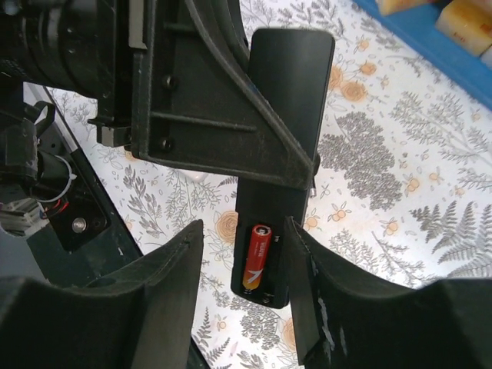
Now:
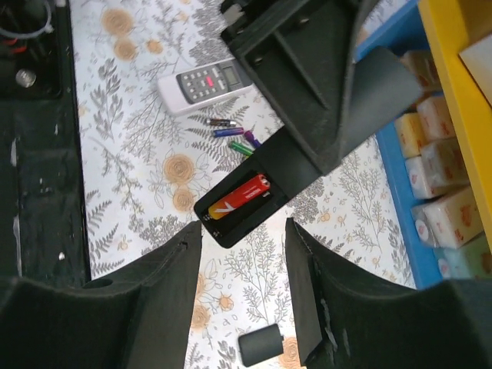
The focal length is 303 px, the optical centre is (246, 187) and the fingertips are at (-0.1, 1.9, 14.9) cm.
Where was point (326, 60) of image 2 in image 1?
[218, 91]
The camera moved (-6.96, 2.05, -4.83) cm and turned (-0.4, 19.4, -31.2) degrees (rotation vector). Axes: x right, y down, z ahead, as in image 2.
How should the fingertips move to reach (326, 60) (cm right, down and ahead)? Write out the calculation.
Match in image 1: (218, 91)
Lens distortion: small
With the camera's turn undone = (218, 91) rotated by (0.4, -19.4, 31.2) degrees = (173, 54)
Shift in x = 173 - 326 = -153 px
Pixels from centre = 173 - 246 = -73 px
Depth = (focal length × move right - pixels from centre × move ahead) / shift = (303 × (-6.96) - (-73) × (-4.83)) / (-153) = (-2108.88 - 352.59) / (-153) = -2461.47 / (-153) = 16.1 cm
Right of the camera = (x - centre x) × depth / focal length = (326 - 246) × 16.1 / 303 = 4.3 cm
Down from the camera = (y - centre y) × depth / focal length = (60 - 187) × 16.1 / 303 = -6.7 cm
Offset = (right, down, depth) - fingertips = (4.3, -6.7, 16.1) - (-0.1, 1.9, 14.9) = (4.4, -8.6, 1.2) cm
Is that point where the fingertips would close? no
